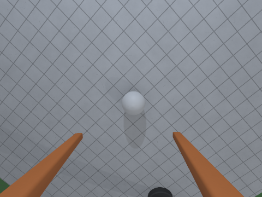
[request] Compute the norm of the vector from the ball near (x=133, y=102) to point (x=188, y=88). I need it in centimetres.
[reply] 17.4
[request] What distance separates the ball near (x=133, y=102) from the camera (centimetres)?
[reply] 35.4
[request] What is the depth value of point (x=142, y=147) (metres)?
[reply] 0.455
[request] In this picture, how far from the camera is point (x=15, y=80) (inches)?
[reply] 16.9
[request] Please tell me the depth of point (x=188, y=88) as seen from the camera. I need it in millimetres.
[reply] 402
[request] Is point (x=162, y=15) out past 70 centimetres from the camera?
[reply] no
